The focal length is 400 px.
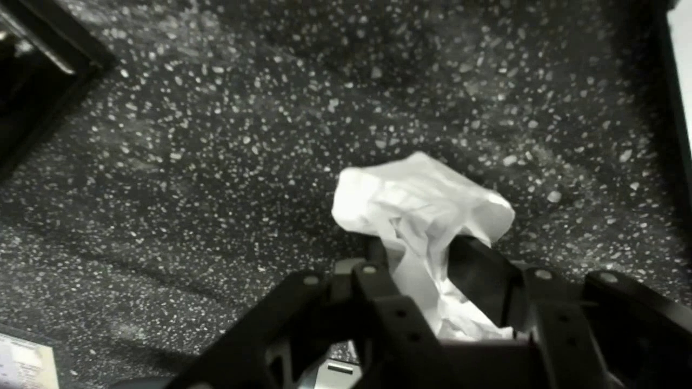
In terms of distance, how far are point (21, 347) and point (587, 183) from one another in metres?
0.375

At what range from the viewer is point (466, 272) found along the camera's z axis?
0.149 metres

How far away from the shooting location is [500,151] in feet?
0.456

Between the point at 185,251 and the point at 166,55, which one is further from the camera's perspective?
the point at 185,251

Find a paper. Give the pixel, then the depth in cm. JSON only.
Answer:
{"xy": [422, 196], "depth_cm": 14.9}

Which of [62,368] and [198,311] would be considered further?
[62,368]

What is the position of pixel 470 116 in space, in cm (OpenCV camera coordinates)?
(4.1, -2.7, 13.3)

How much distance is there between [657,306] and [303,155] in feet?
0.390

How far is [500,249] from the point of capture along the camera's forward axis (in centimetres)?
16.7

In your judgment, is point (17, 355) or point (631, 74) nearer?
point (631, 74)

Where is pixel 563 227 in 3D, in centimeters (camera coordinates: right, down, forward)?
(8.5, 1.2, 15.5)

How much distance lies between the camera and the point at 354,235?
174mm

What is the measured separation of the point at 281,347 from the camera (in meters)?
0.096

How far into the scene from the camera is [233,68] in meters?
0.134

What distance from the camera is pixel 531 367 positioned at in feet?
0.282

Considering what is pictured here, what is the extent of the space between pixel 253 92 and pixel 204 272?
0.360ft

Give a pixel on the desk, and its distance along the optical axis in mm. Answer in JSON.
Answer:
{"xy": [216, 162], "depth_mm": 160}

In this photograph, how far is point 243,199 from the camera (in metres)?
0.170

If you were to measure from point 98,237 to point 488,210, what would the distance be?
18.7cm
